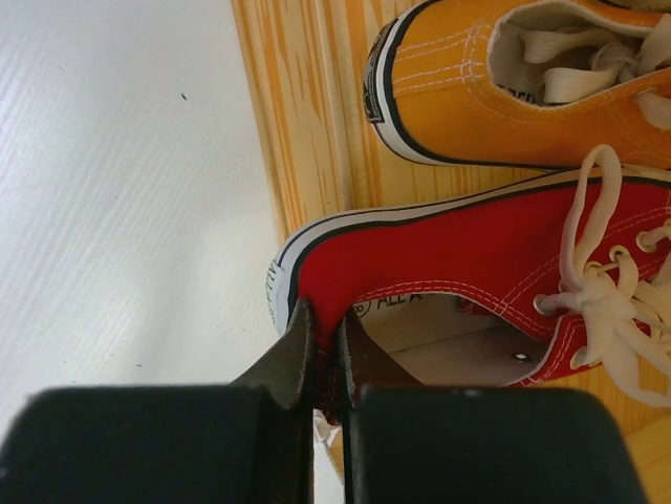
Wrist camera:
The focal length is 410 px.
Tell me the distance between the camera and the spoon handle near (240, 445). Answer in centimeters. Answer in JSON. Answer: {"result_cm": null}
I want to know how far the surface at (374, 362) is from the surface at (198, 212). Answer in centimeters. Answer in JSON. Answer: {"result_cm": 25.4}
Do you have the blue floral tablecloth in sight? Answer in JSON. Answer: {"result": false}
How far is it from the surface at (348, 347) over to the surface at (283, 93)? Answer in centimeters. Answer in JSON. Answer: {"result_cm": 24.7}
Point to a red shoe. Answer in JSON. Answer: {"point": [472, 252]}
